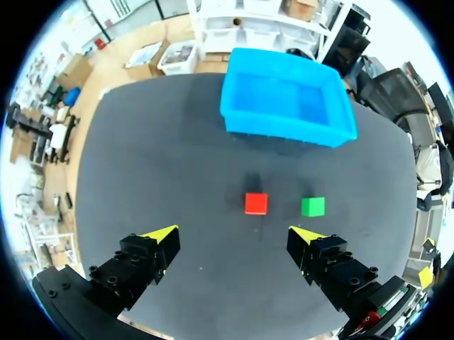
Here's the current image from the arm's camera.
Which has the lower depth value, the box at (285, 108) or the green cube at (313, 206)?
The green cube
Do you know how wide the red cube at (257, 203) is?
3.4 centimetres
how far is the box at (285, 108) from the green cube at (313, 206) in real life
19.2 centimetres
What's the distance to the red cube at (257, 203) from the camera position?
21.0 centimetres
